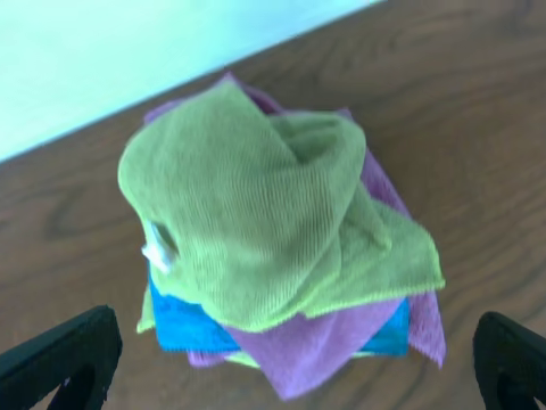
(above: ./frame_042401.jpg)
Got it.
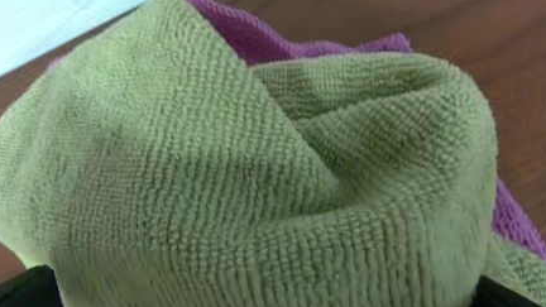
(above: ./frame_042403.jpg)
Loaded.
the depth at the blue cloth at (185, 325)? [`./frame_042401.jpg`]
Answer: 10.6 in
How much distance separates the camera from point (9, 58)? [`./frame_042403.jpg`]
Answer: 10.7 in
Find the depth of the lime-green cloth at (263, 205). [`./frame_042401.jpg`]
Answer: 7.5 in
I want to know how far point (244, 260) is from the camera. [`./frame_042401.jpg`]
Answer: 8.1 in
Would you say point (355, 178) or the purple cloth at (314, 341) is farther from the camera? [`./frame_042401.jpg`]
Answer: The purple cloth at (314, 341)
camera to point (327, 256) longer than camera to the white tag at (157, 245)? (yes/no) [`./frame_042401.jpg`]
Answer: No
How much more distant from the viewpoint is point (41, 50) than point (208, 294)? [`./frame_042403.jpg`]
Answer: 7.5 in
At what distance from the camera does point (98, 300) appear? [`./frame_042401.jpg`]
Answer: 12.5 in
